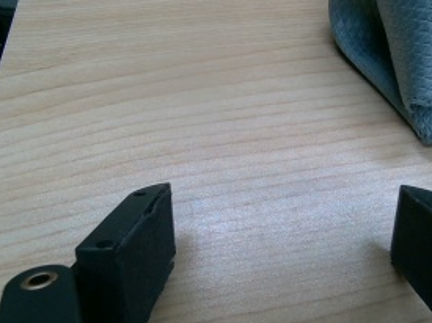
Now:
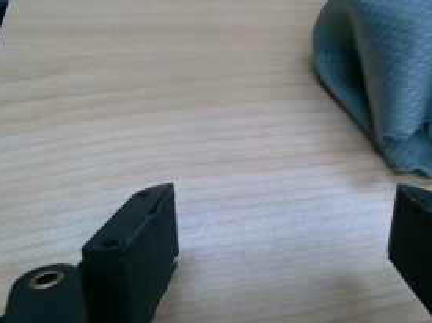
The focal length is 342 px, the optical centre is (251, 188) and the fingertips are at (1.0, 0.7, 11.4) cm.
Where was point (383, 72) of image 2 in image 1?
[408, 32]
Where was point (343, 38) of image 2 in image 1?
[363, 1]
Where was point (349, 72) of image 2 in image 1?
[371, 40]
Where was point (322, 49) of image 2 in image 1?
[340, 16]
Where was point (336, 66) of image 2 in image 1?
[356, 34]
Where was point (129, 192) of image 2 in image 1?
[141, 177]
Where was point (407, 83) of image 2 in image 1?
out of view
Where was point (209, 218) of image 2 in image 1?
[224, 201]
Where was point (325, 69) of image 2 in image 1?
[344, 38]
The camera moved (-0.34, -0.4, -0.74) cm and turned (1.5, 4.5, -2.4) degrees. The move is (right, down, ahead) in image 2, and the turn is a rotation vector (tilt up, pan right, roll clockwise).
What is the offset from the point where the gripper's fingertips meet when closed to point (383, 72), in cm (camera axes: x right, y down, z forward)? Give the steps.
In image 1: (408, 32)
Lens distortion: small
Without the rotation = (408, 32) rotated by (-1.5, -4.5, 2.4) degrees = (381, 53)
Disparity in y = 53 − 72 = -19 px
Pixels from centre = 53 − 188 = -135 px
Depth = (focal length × move down − pixels from centre × move ahead) ÷ disparity = (342 × (-0.4) − (-135) × (-0.74)) ÷ (-19) = (-136.8 − 99.9) ÷ (-19) = -236.7 ÷ (-19) = 12.5 cm
Right of the camera = (x − centre x) × depth ÷ focal length = (383 − 251) × 12.5 ÷ 342 = 4.8 cm
Down from the camera = (y − centre y) × depth ÷ focal length = (72 − 188) × 12.5 ÷ 342 = -4.2 cm
From the fingertips = (right, down, depth) − fingertips = (4.8, -4.2, 12.5) − (1.0, 0.7, 11.4) = (3.8, -4.9, 1.1) cm
Between the fingers? no
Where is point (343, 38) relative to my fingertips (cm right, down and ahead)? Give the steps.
In image 1: (363, 1)
Lens distortion: small
Without the rotation = (363, 1) rotated by (-1.5, -4.5, 2.4) degrees = (340, 21)
Disparity in y = 21 − 38 = -17 px
Pixels from centre = 21 − 188 = -167 px
Depth = (focal length × move down − pixels from centre × move ahead) ÷ disparity = (342 × (-0.4) − (-167) × (-0.74)) ÷ (-17) = (-136.8 − 123.58) ÷ (-17) = -260.38 ÷ (-17) = 15.3 cm
Right of the camera = (x − centre x) × depth ÷ focal length = (343 − 251) × 15.3 ÷ 342 = 4.1 cm
Down from the camera = (y − centre y) × depth ÷ focal length = (38 − 188) × 15.3 ÷ 342 = -6.7 cm
From the fingertips = (right, down, depth) − fingertips = (4.1, -6.7, 15.3) − (1.0, 0.7, 11.4) = (3.1, -7.4, 3.9) cm
Between the fingers? no
